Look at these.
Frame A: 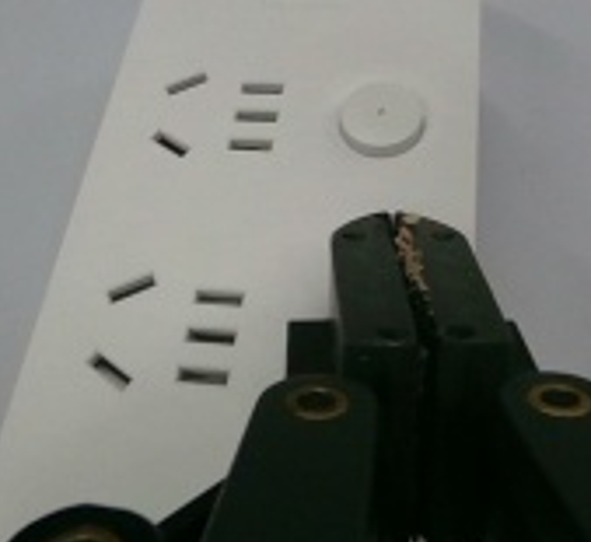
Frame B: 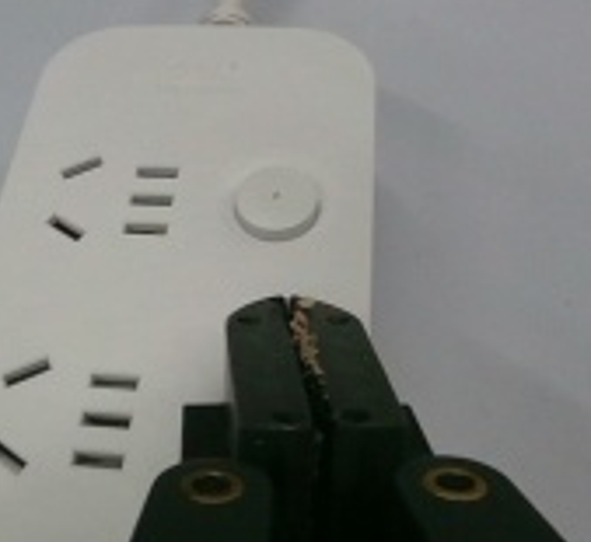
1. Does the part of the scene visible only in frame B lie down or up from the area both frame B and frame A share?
Up.
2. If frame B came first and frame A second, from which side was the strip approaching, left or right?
Left.
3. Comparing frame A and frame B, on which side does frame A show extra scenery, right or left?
Left.
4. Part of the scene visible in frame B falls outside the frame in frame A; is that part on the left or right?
Right.
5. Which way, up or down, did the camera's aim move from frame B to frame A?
Down.
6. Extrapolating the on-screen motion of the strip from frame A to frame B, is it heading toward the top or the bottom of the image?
The bottom.
